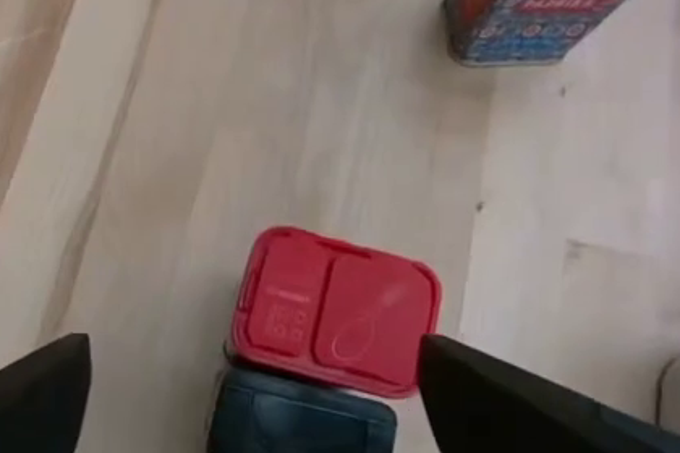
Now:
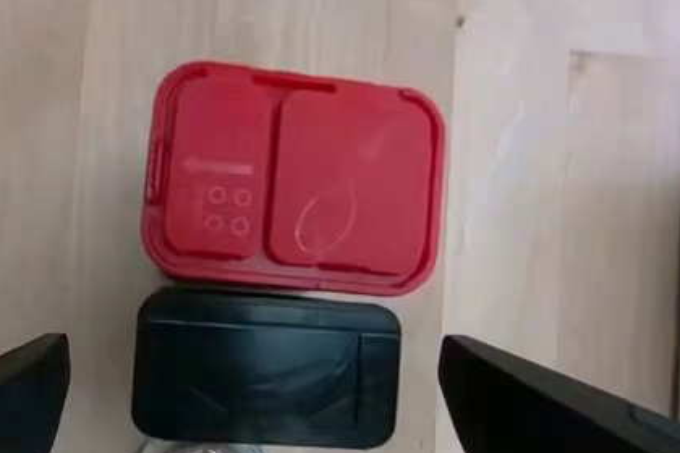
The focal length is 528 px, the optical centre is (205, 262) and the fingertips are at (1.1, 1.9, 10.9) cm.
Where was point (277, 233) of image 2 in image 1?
[320, 344]
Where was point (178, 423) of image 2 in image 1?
out of view
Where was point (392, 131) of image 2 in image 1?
[404, 289]
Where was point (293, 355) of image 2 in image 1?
[319, 425]
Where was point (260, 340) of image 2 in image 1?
[298, 411]
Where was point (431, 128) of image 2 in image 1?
[431, 290]
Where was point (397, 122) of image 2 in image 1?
[408, 283]
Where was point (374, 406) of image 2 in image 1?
out of view
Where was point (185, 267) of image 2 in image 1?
[255, 355]
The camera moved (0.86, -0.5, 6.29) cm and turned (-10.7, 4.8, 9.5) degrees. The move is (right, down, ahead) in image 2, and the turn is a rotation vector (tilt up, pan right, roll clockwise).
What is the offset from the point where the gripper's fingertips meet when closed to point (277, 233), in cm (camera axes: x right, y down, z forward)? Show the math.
Same point in image 1: (320, 344)
Lens distortion: small
Corrected for the turn = (320, 344) rotated by (10.7, -4.8, -9.5) degrees = (277, 229)
Parallax in y = 229 − 233 = -4 px, too small to triangulate
Depth by eye ≈ 11.2 cm
Right of the camera = (x − centre x) × depth / focal length = (277 − 205) × 11.2 / 528 = 1.5 cm
Down from the camera = (y − centre y) × depth / focal length = (233 − 262) × 11.2 / 528 = -0.6 cm
Offset = (right, down, depth) − fingertips = (1.5, -0.6, 11.2) − (1.1, 1.9, 10.9) = (0.4, -2.5, 0.3) cm
Between the fingers? no
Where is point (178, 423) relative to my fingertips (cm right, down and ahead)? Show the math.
Same point in image 1: out of view, so can't triangulate
Depth by eye ≈ 10.9 cm
Right of the camera = (x − centre x) × depth / focal length = (178 − 205) × 10.9 / 528 = -0.6 cm
Down from the camera = (y − centre y) × depth / focal length = (423 − 262) × 10.9 / 528 = 3.3 cm
Offset = (right, down, depth) − fingertips = (-0.6, 3.3, 10.9) − (1.1, 1.9, 10.9) = (-1.7, 1.4, 0.0) cm
Between the fingers? maybe
